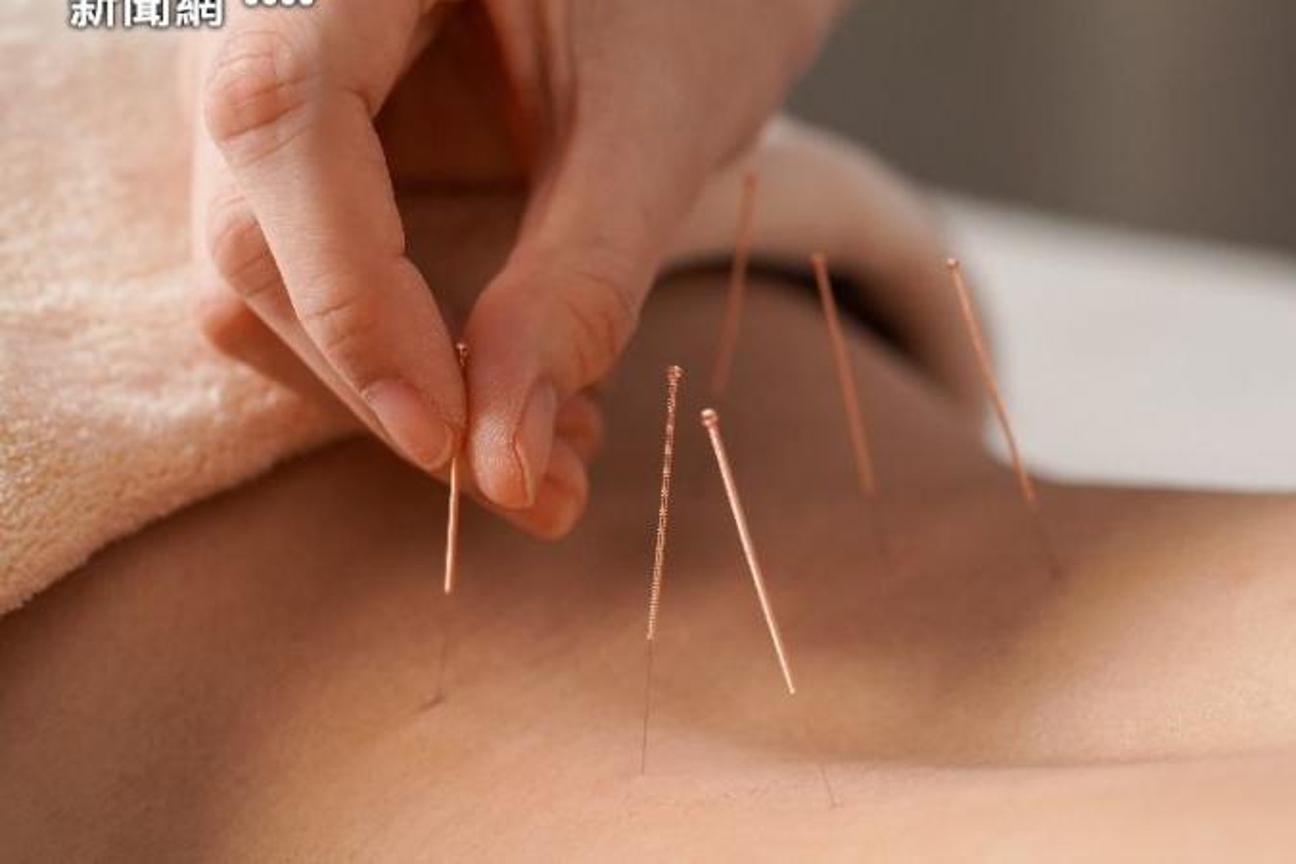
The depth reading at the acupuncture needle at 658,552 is 407 millimeters.
